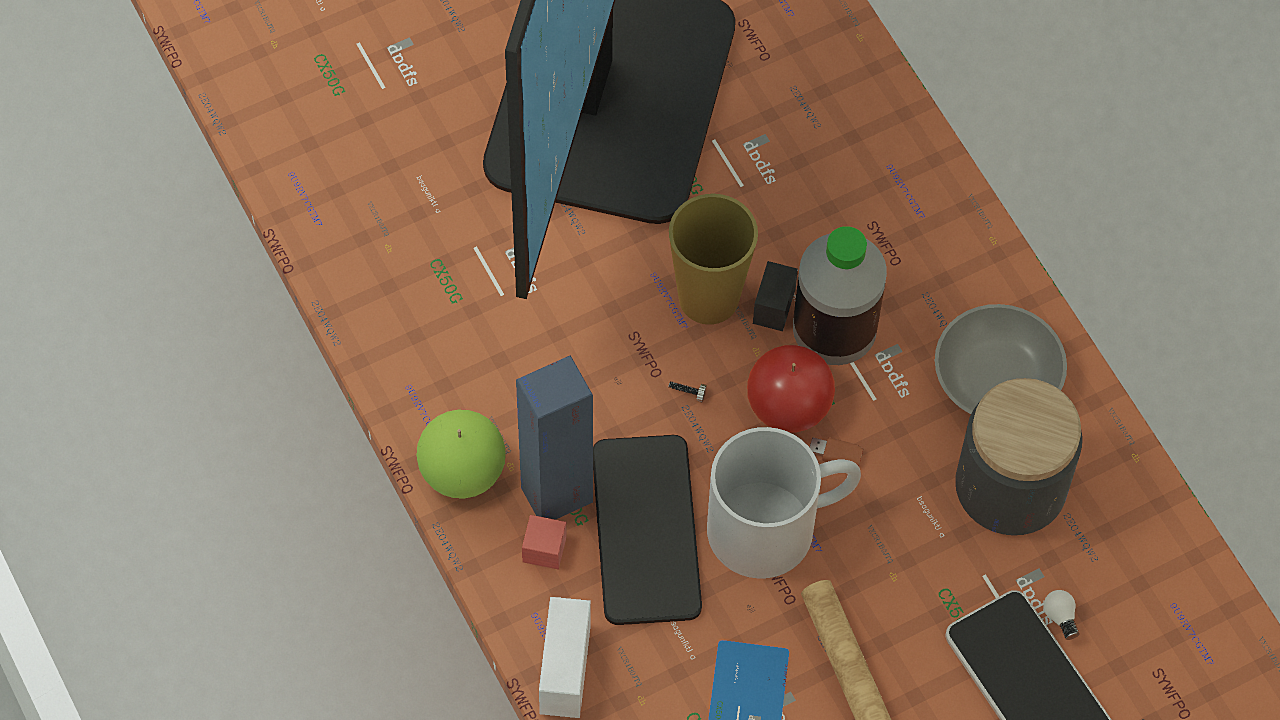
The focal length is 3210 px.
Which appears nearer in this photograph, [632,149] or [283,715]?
[632,149]

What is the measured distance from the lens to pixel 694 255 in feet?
8.335

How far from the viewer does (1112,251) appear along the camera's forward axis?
3.298 meters

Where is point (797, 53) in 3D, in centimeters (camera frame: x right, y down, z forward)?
(13.1, -25.4, 266.5)

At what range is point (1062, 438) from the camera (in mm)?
2385

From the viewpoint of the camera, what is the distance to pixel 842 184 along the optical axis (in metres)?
2.609

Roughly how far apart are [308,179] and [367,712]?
26.11 inches

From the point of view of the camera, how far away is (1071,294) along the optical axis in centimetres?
327.5

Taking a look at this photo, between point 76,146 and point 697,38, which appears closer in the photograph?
point 697,38

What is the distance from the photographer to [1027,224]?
331.1cm

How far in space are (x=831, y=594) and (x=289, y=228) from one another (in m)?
0.536

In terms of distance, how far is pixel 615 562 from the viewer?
244.7 cm

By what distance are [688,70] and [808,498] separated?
0.406 m

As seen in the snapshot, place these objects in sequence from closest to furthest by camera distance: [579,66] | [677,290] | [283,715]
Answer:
1. [579,66]
2. [677,290]
3. [283,715]

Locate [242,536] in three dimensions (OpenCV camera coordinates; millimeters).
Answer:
(-388, 172, 3141)

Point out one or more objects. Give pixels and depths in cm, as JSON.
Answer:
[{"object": "bulb", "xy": [1062, 612], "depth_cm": 242.0}, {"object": "block", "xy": [544, 542], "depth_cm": 243.2}]

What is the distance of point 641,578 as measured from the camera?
2442 millimetres

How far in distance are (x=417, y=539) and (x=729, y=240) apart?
736mm
